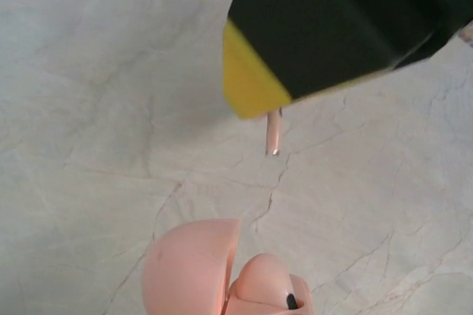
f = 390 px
If I stand where the camera is, which way do I move my hand to go from the lid to the pale pink earbud at column 263, row 283, right or left?
(1) left (2) right
-> 2
In standard pixel coordinates, does the pale pink earbud at column 263, row 283 have a larger x-coordinate than the lid?
(1) yes (2) no
-> 1
